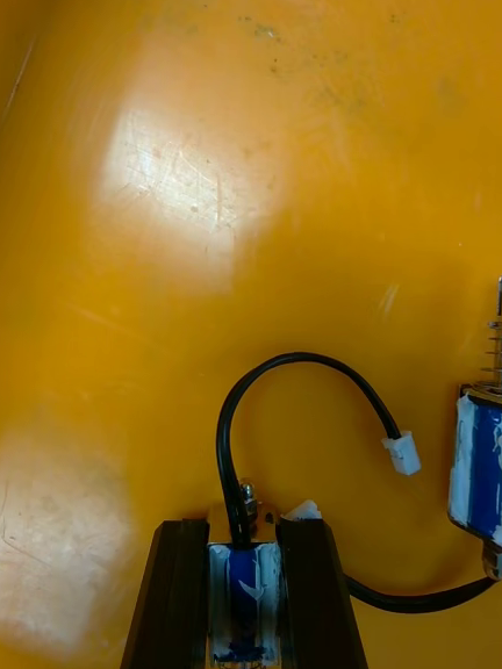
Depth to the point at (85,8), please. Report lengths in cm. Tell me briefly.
Roughly 9.1 centimetres from the viewpoint.
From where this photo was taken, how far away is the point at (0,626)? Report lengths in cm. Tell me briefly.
It's about 11.2 centimetres away.
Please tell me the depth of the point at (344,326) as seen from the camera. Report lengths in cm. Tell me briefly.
Roughly 9.9 centimetres from the viewpoint.
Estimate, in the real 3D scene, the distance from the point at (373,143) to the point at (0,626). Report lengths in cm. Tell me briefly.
Just about 14.2 centimetres.
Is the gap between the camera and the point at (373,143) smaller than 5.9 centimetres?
No.
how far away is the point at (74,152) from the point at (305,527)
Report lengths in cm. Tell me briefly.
9.3 centimetres
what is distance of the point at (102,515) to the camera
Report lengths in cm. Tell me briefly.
The depth is 10.7 centimetres.
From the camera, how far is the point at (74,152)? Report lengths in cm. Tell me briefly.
It's roughly 9.5 centimetres from the lens.
